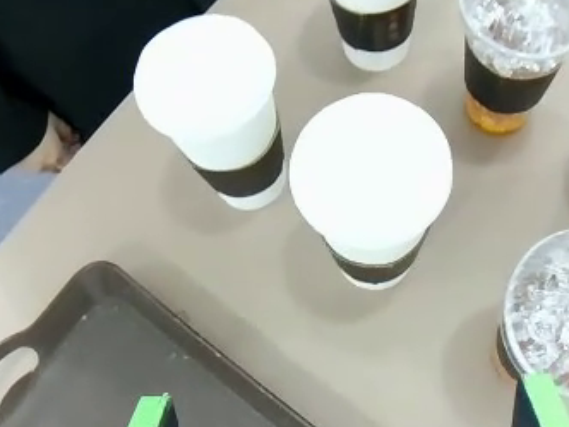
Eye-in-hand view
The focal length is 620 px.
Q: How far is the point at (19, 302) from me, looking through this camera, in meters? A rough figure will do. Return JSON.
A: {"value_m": 0.52}
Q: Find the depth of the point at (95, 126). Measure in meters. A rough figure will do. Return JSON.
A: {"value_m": 0.74}
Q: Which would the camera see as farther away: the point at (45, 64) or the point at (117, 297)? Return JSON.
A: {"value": "point at (45, 64)"}
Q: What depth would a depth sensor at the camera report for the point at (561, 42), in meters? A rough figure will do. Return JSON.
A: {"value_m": 0.36}
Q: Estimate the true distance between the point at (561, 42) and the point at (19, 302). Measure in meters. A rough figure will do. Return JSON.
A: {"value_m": 0.48}
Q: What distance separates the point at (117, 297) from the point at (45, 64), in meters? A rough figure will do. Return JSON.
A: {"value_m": 0.29}
